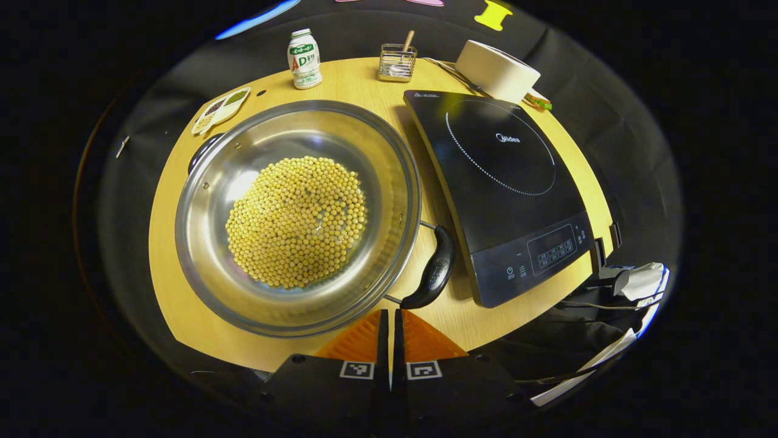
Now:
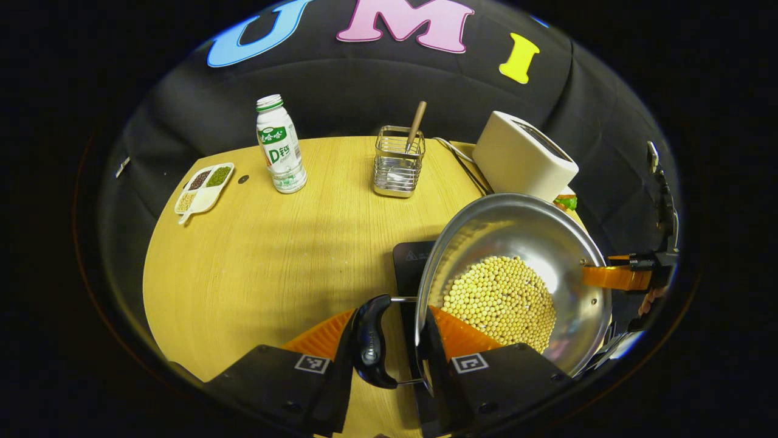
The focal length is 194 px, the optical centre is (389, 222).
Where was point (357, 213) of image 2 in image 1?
[369, 91]
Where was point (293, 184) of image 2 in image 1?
[314, 80]
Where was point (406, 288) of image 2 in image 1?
[418, 110]
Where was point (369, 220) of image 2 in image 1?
[379, 94]
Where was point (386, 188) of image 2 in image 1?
[389, 75]
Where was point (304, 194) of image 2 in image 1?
[322, 87]
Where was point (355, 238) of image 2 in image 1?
[371, 103]
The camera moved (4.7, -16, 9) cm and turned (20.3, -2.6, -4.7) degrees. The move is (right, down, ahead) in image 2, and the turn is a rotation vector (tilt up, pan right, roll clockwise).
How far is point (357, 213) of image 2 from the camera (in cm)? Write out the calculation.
Match in image 1: (369, 91)
Lens distortion: too large to triangulate
Estimated depth: about 30.6 cm
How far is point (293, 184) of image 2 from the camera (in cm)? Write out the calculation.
Match in image 1: (314, 80)
Lens distortion: too large to triangulate
Estimated depth: about 31.2 cm
